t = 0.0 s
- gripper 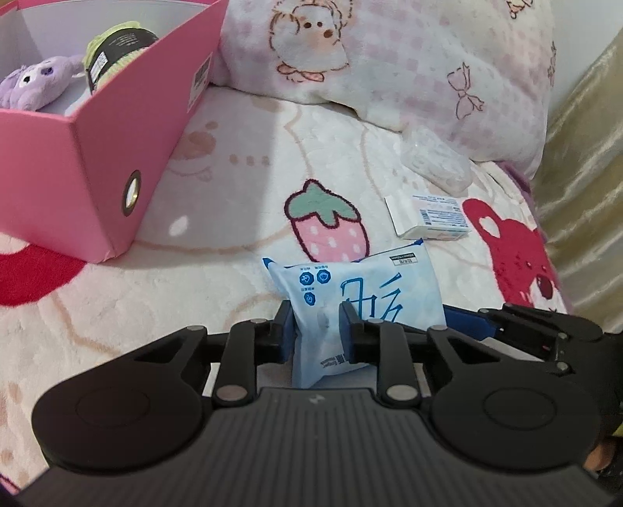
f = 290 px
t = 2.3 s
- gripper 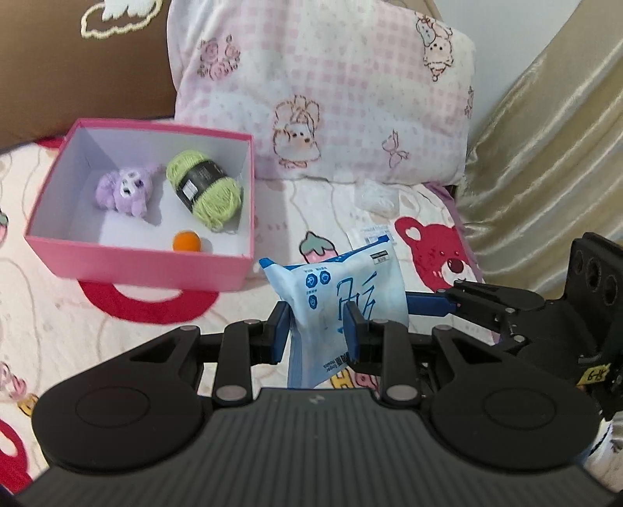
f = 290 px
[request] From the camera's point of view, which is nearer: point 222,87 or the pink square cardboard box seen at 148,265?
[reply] Pretty sure it's the pink square cardboard box seen at 148,265.
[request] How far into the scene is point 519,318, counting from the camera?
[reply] 160 millimeters or so.
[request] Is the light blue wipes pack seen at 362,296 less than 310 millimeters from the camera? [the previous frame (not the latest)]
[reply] Yes
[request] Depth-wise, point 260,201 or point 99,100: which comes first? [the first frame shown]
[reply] Closer: point 99,100
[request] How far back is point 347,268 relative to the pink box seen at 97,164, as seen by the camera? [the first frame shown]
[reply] Just about 78 millimeters.
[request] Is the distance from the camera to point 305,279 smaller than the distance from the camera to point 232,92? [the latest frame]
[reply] Yes
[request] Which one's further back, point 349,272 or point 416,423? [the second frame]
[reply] Point 349,272 is the more distant one.
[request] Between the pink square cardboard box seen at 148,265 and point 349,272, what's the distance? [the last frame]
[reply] Straight line: 241 millimeters.
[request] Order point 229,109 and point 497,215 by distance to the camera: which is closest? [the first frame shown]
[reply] It's point 229,109.
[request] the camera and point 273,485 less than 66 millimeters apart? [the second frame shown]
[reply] Yes
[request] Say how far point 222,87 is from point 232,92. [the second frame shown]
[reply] Looks like 20 millimeters.
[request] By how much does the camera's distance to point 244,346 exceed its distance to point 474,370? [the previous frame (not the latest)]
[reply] Looks like 21 millimeters.
